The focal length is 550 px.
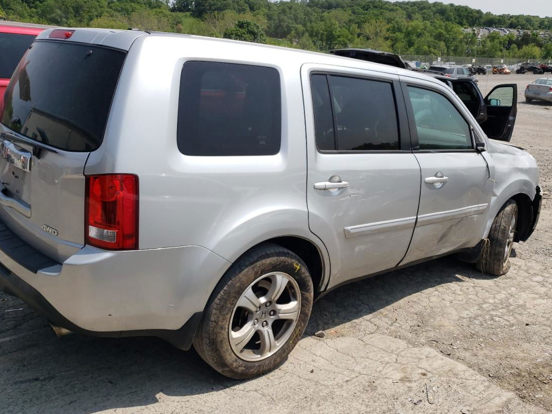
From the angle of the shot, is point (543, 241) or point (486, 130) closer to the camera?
point (543, 241)

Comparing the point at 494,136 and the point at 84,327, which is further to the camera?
the point at 494,136

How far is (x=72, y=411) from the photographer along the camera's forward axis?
2829 millimetres

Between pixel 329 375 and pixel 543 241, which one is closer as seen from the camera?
pixel 329 375

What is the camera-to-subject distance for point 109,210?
2.54 metres

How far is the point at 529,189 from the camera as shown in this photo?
17.2ft

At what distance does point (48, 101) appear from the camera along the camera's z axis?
2.95m

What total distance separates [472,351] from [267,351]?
1508 mm

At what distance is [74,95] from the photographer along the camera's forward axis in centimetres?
280

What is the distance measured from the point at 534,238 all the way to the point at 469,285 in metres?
2.11

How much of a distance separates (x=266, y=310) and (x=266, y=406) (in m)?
0.51

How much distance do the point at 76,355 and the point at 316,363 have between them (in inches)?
57.6

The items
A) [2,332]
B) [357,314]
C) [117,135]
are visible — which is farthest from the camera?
[357,314]

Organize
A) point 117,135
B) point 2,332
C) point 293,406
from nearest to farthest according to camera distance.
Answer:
point 117,135 < point 293,406 < point 2,332

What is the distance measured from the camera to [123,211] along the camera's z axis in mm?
2538

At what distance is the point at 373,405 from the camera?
305 cm

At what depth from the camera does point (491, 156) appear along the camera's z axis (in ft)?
15.5

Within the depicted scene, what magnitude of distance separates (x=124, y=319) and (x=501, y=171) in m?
3.59

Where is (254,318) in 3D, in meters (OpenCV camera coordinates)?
(-0.12, 0.63, 3.12)

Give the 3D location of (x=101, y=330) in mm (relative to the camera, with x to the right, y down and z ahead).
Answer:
(-848, 602, 2703)

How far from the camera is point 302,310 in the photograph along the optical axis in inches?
133

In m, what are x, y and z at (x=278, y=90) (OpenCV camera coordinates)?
(0.02, -0.67, 3.14)

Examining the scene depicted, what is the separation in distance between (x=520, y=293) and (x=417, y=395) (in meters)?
2.18
